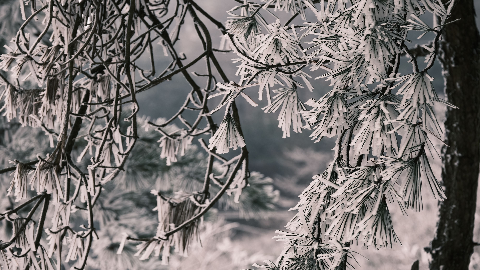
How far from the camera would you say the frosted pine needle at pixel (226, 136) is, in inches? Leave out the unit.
35
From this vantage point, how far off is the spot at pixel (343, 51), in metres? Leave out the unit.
0.78
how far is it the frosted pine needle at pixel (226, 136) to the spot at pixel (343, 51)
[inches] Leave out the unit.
11
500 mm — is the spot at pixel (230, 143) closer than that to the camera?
No
